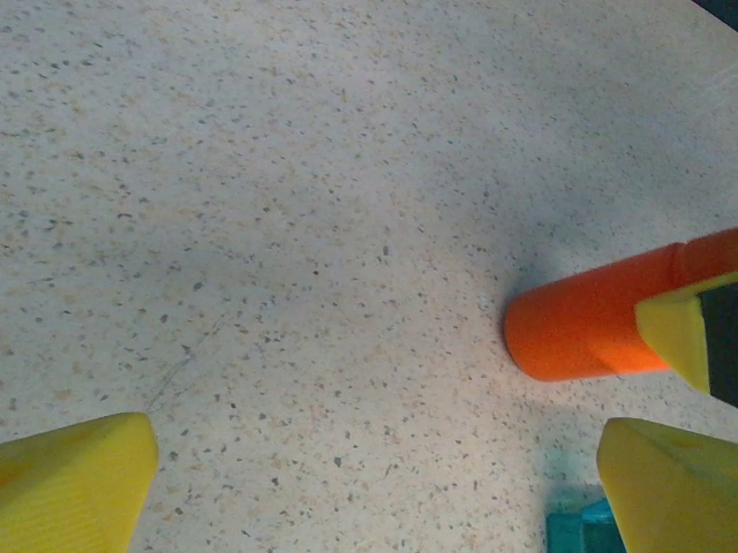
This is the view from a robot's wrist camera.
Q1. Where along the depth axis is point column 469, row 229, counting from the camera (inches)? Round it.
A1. 10

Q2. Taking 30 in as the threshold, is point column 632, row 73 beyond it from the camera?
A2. No

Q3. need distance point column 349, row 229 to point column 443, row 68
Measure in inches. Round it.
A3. 6

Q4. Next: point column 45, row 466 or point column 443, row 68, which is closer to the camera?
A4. point column 45, row 466

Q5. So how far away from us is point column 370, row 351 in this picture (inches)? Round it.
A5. 9

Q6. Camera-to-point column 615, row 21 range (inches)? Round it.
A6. 16

